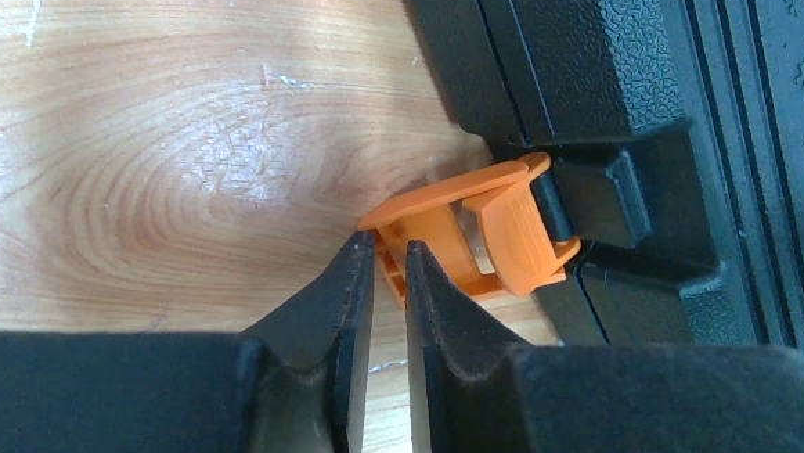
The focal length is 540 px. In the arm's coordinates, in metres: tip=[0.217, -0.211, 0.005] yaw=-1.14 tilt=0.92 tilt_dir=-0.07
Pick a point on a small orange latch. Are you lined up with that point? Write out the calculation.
Small orange latch: pixel (529, 261)
Spot straight below the gripper: (386, 250)
Offset right in the picture: about 0.028 m
Offset up in the picture: about 0.000 m
Picture right, in the arm's axes = (cos(yaw), sin(yaw)) = (cos(-1.14), sin(-1.14)) = (0.418, -0.909)
Picture up, in the arm's axes = (-sin(yaw), cos(yaw)) = (0.909, 0.418)
Move = offset right * picture right + offset up * picture up = 0.028 * (0.418, -0.909) + 0.000 * (0.909, 0.418) = (0.012, -0.025) m
Target = tip + move = (0.217, -0.211) + (0.012, -0.025) = (0.229, -0.236) m
Length of the move = sqrt(0.012^2 + (-0.025)^2) = 0.028 m
Lined up (within 0.02 m)? 0.028 >= 0.02, so no
